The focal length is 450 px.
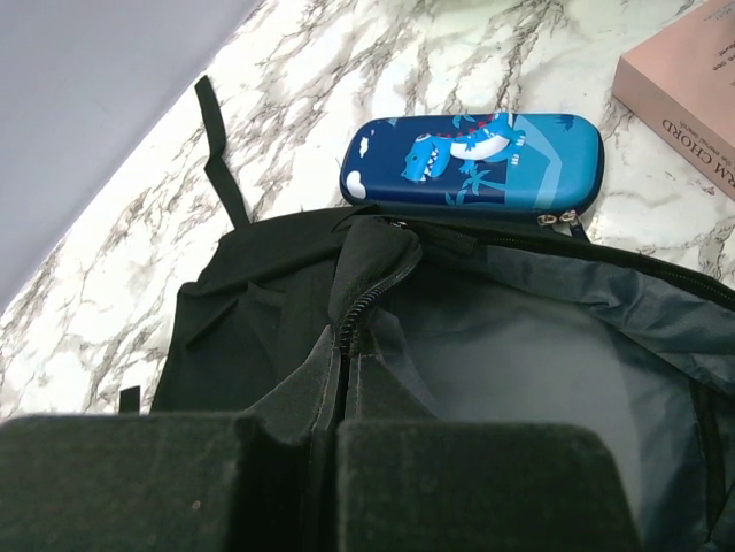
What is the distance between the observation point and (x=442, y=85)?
46.8 centimetres

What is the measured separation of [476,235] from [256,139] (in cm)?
35.0

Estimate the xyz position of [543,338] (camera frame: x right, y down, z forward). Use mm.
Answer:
(118, 39, 305)

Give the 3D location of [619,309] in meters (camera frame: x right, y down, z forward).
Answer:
(0.149, 0.017, 0.266)

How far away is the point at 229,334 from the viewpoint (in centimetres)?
37.9

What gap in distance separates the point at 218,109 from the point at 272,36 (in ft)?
0.408

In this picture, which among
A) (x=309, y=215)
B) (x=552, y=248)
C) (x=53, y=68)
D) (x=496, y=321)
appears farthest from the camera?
(x=53, y=68)

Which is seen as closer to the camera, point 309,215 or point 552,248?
point 552,248

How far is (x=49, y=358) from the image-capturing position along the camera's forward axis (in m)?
0.510

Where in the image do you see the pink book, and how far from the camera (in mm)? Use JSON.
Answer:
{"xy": [689, 92], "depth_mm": 334}

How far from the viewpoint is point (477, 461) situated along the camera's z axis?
3.2 cm

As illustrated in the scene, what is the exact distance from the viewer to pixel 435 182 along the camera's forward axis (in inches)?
14.88

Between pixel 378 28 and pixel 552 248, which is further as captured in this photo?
pixel 378 28

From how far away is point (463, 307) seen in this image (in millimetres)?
332

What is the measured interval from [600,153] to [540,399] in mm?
202

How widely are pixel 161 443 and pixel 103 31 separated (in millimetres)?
639

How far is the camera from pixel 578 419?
283mm

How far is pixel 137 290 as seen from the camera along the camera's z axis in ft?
1.650
